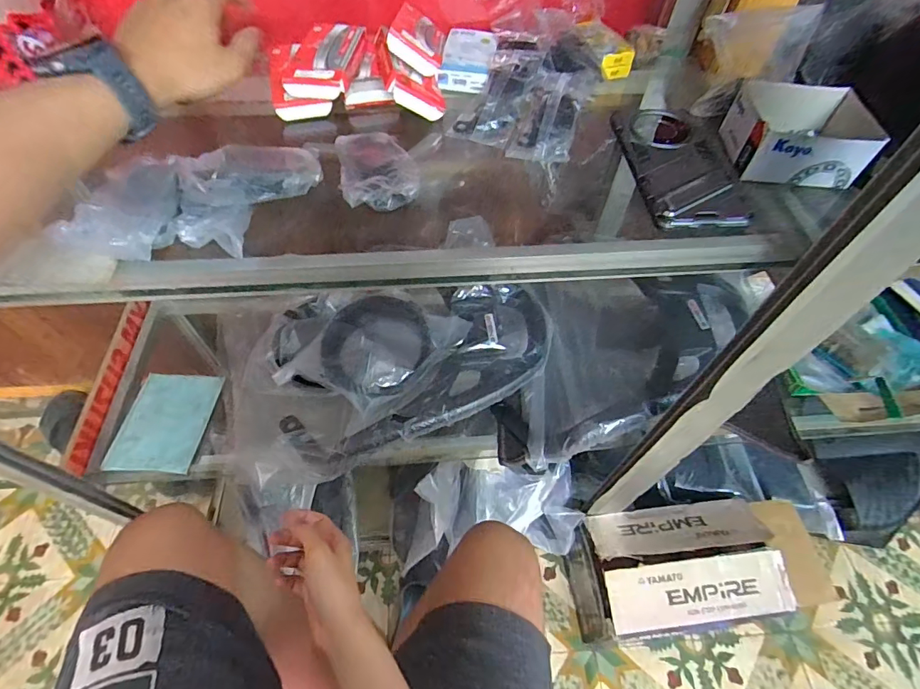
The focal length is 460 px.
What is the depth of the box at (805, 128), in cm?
41.0
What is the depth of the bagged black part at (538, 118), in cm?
44.0
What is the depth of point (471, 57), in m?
0.485
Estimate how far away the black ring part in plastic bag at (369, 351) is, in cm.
65.5
